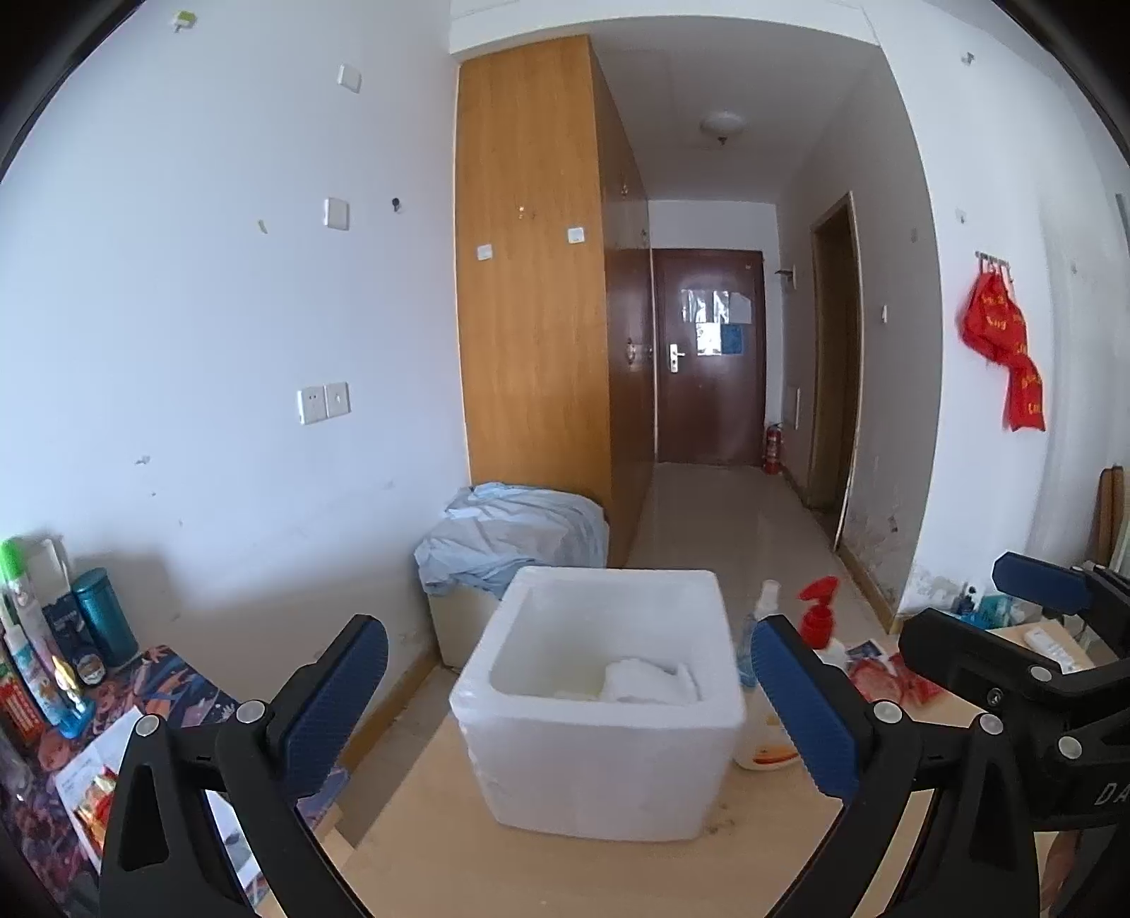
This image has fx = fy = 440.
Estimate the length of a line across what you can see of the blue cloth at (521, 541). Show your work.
Actual size: about 65.4 cm
Opposite edges: (424, 537), (608, 546)
Size in the image = sqrt((608 - 424)^2 + (546 - 537)^2) = 184 px
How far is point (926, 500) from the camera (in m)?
1.214
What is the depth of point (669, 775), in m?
0.218
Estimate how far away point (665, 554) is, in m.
2.315
